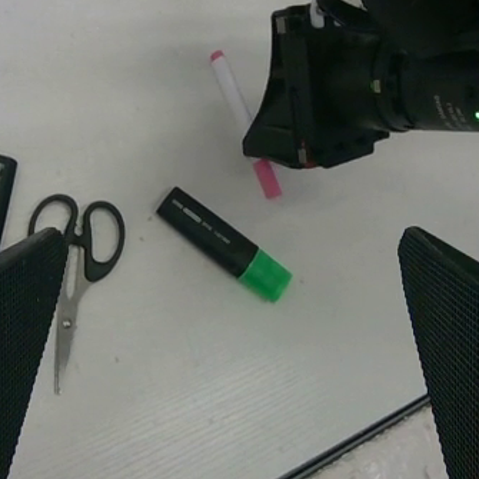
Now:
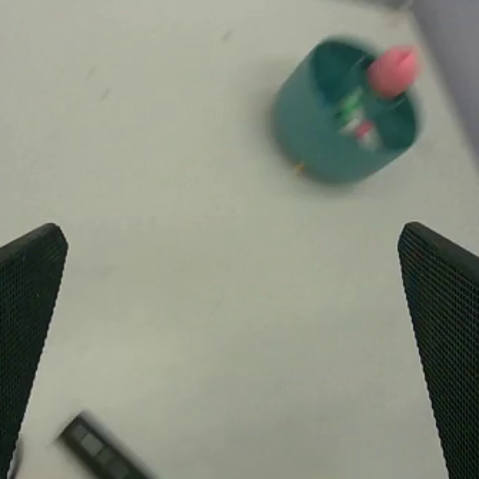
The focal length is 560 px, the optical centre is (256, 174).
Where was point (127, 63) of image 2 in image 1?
out of view
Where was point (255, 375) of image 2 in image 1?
hidden
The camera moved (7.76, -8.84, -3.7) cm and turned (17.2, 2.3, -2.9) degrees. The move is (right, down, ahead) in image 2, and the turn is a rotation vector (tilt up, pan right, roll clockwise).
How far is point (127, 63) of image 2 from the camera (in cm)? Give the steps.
Match in image 1: out of view, so can't triangulate
Estimated depth ≈ 58.3 cm
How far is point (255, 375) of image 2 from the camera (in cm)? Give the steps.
Match in image 1: hidden, so can't triangulate
Estimated depth ≈ 48.3 cm
